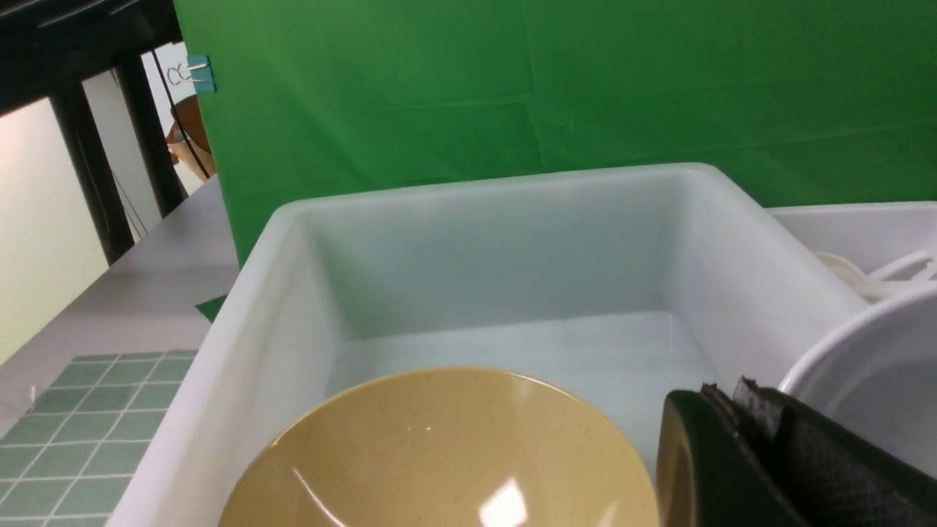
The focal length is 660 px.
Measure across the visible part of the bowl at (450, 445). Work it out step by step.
Real size ≈ 20.6 cm
Edges: (266, 447), (632, 447)
Size in pixels = 632 - 266 = 366 px
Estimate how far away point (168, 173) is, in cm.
125.5
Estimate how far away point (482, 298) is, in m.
0.641
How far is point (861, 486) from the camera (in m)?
0.084
